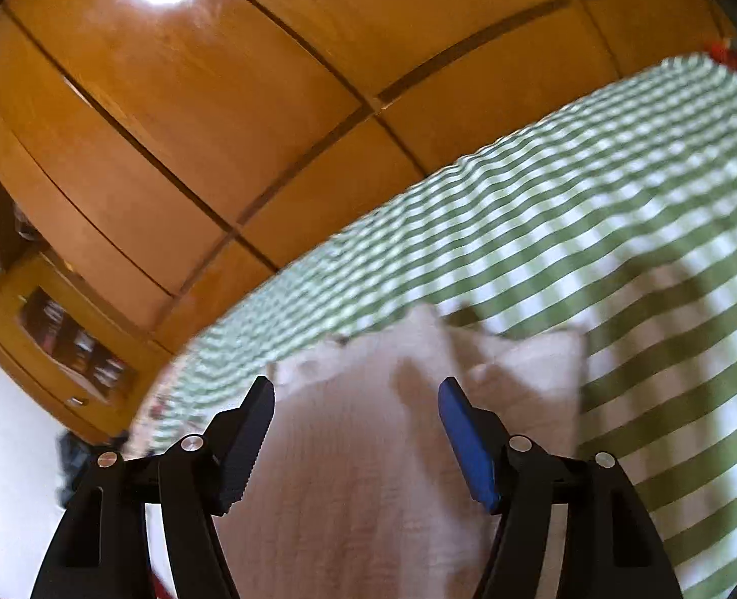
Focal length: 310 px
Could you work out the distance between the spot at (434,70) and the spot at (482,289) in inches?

approx. 14.6 inches

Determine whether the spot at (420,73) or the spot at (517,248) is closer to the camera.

the spot at (517,248)

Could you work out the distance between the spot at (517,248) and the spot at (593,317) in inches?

approx. 3.5 inches

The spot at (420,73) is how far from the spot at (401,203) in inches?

approx. 8.5 inches

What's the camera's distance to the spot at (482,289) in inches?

approx. 8.5 inches

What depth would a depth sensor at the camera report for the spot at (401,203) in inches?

approx. 16.0 inches

